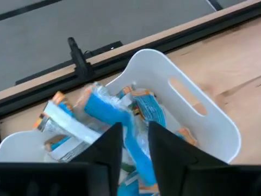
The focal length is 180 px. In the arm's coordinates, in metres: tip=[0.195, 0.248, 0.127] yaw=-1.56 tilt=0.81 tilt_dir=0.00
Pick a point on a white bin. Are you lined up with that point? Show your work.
White bin: at (200, 116)
Spot straight below the gripper: (128, 159)
Gap right in the image ≈ 0.080 m
Gap up in the image ≈ 0.039 m
Image right, in the arm's axes = (cos(yaw), sin(yaw)) = (cos(-1.56), sin(-1.56)) = (0.011, -1.000)
Image up, in the arm's axes = (-sin(yaw), cos(yaw)) = (1.000, 0.011)
Move = gap right × image right + gap up × image up = 0.080 × (0.011, -1.000) + 0.039 × (1.000, 0.011) = (0.040, -0.080) m
Target = tip + move = (0.195, 0.248) + (0.040, -0.080) = (0.235, 0.168) m
Distance to move = √(0.040² + (-0.080)²) = 0.089 m
Lined up (within 0.02 m)? 0.089 ≥ 0.02, so no
